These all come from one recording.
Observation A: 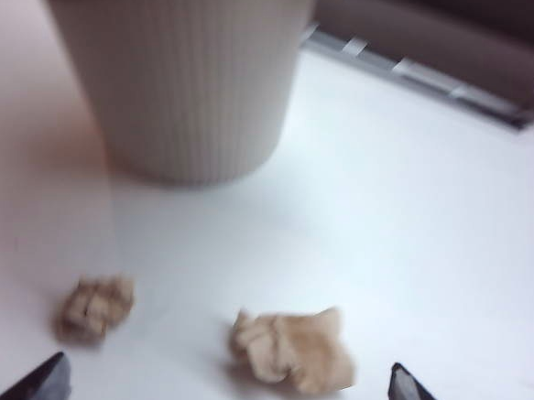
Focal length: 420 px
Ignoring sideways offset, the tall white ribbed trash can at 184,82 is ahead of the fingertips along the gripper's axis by 8.7 inches.
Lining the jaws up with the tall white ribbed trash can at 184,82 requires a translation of 2.1 inches left and 0.0 inches up.
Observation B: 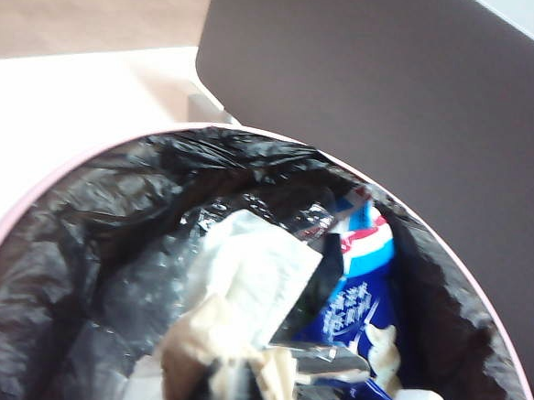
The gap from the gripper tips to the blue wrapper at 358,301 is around 5.6 inches.
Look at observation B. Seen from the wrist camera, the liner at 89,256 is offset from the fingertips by 2.8 inches left.
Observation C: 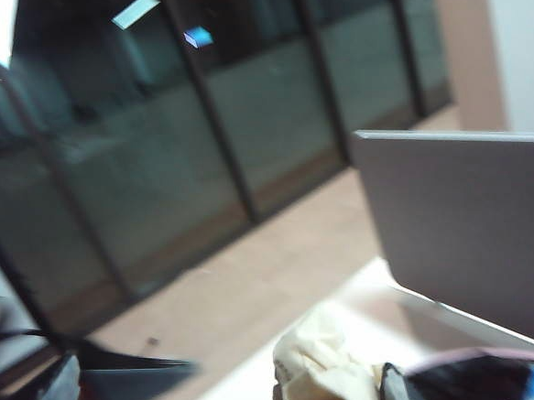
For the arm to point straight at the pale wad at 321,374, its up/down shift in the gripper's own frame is 0.2 inches down.
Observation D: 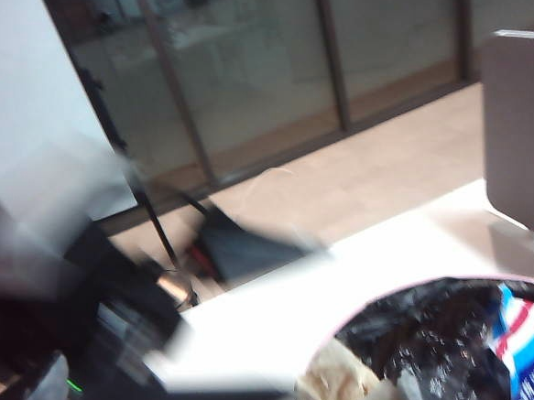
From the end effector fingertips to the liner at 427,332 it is 10.9 inches.
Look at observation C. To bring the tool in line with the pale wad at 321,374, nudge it right.
